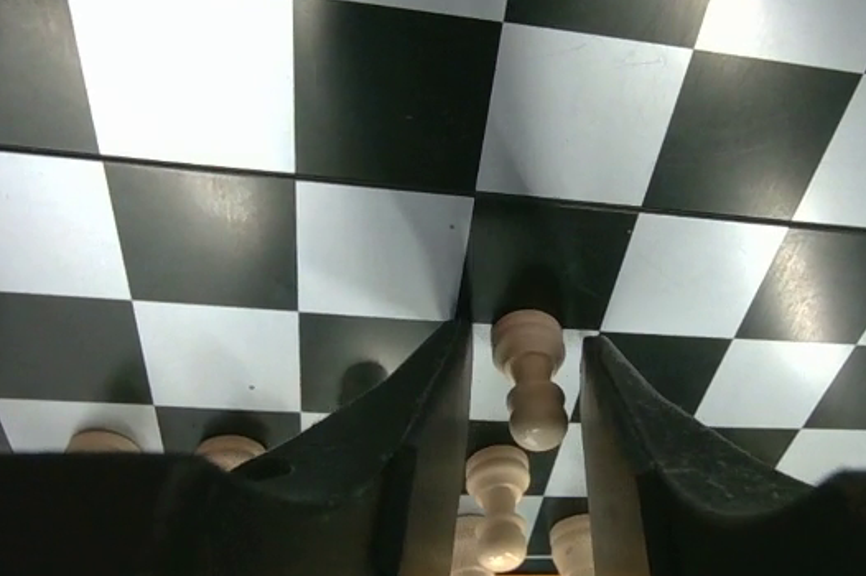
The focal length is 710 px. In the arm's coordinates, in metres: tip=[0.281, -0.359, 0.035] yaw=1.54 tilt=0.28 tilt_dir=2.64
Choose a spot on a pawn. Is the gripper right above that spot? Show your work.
Pawn: at (526, 336)
Spot straight below the gripper: (523, 340)
Gap right in the picture: about 0.000 m
Gap up in the picture: about 0.004 m
Picture right, in the arm's axes = (cos(yaw), sin(yaw)) = (cos(1.54), sin(1.54)) = (0.031, 1.000)
Picture up, in the arm's axes = (-sin(yaw), cos(yaw)) = (-1.000, 0.031)
Move = gap right * picture right + gap up * picture up = 0.000 * (0.031, 1.000) + 0.004 * (-1.000, 0.031) = (-0.004, 0.000) m
Target = tip + move = (0.281, -0.359) + (-0.004, 0.000) = (0.277, -0.359) m
Distance to move = sqrt((-0.004)^2 + 0.000^2) = 0.004 m
Lined up (within 0.02 m)? 0.004 < 0.02, so yes
